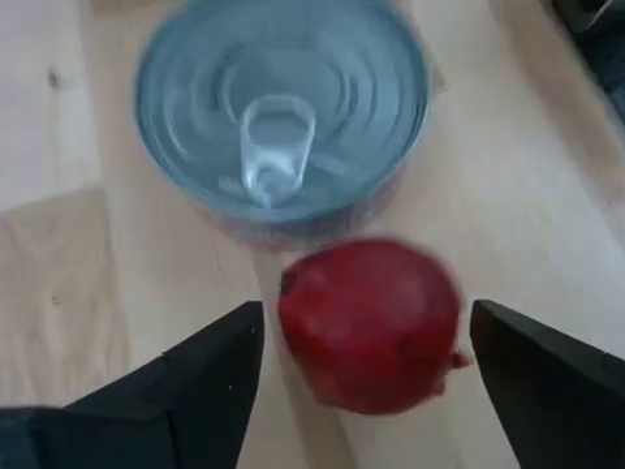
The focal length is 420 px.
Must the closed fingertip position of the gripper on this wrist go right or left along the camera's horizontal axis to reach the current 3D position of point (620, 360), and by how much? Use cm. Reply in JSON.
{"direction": "right", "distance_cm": 3.7}

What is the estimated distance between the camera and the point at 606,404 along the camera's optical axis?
5.9 centimetres

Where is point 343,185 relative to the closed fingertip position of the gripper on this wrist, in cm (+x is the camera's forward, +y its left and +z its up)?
(1.1, 0.8, 3.4)

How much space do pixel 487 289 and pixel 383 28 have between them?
91 mm

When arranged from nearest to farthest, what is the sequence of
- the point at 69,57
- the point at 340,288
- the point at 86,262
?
1. the point at 340,288
2. the point at 86,262
3. the point at 69,57

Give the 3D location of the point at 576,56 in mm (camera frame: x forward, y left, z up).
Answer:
(162, -105, 71)

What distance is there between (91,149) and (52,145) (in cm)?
1.5

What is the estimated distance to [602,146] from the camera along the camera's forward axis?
150 millimetres

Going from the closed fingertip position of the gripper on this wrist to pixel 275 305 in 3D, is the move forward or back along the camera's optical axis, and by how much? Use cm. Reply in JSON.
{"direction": "forward", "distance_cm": 3.0}

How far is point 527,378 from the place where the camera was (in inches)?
3.09

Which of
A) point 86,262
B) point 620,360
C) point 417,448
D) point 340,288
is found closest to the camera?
point 620,360

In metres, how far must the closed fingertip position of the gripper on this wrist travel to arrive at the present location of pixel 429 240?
0.045

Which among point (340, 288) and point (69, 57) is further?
point (69, 57)

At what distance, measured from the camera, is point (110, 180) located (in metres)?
0.154

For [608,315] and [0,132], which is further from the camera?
[0,132]

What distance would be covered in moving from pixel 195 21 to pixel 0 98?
0.090 metres

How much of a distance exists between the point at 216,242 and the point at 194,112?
0.141ft

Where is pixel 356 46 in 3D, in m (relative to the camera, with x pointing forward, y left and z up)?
(0.131, -0.014, 0.059)

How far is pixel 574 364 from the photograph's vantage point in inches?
2.65

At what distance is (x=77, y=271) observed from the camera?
0.144 m

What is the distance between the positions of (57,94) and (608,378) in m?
0.193

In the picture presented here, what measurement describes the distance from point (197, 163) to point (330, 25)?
0.200 ft

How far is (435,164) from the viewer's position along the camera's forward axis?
0.496ft

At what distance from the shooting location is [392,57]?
12.9 centimetres

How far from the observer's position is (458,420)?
4.94 inches

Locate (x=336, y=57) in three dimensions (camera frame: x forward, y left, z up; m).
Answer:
(0.131, -0.008, 0.055)

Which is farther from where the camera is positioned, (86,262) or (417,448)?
(86,262)
